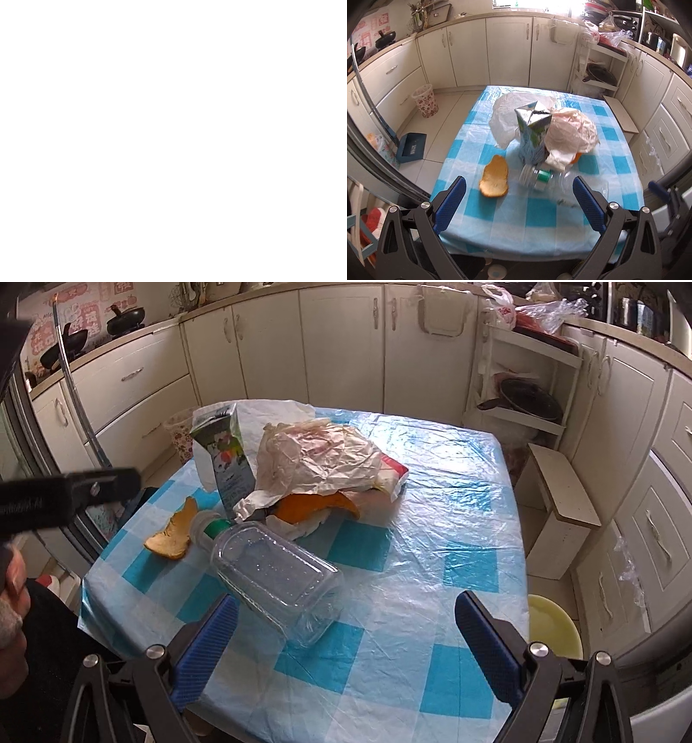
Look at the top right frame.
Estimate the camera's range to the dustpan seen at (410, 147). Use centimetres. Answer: Roughly 76.2 cm.
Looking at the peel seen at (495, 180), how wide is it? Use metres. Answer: Around 0.050 m across.
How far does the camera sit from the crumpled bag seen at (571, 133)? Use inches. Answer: The crumpled bag seen at (571, 133) sits about 9.0 in away.
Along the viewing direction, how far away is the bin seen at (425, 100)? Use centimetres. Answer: About 87.8 cm.
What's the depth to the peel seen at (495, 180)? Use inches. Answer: I'd estimate 9.5 in.
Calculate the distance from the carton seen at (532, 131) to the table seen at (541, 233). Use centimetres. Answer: It comes to 17.1 cm.
